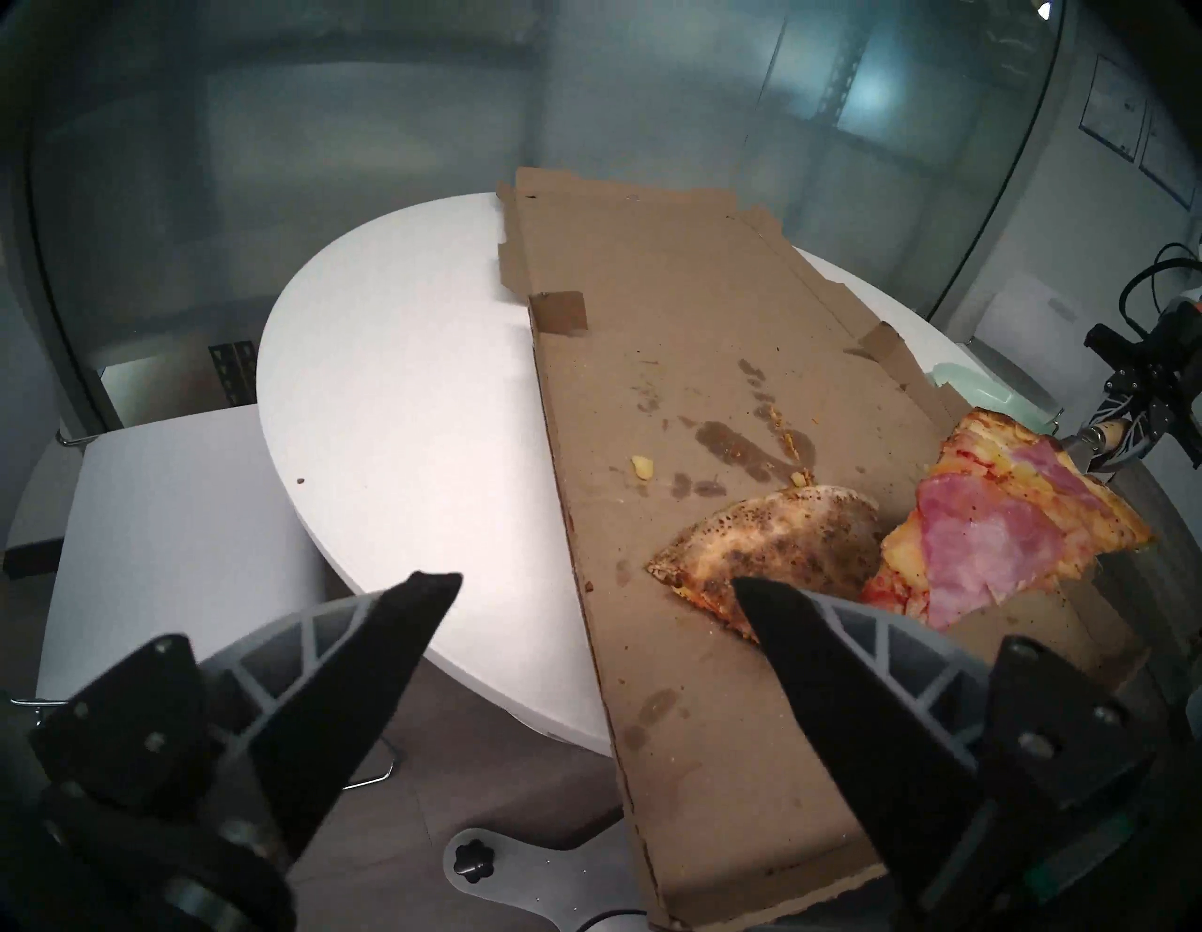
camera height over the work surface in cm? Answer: The lens's height over the work surface is 22.3 cm.
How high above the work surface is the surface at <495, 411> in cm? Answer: The surface at <495, 411> is 0.0 cm above the work surface.
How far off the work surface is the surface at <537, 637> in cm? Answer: Relative to the work surface, the height of the surface at <537, 637> is 0.0 cm.
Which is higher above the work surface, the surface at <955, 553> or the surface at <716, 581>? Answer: The one that's higher is the surface at <955, 553>.
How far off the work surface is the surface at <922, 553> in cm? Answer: Relative to the work surface, the height of the surface at <922, 553> is 9.7 cm.
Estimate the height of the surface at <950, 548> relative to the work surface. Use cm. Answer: Measured up from the work surface, the surface at <950, 548> is at 10.4 cm.
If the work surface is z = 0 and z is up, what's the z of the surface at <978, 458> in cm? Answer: Measured up from the work surface, the surface at <978, 458> is at 12.2 cm.
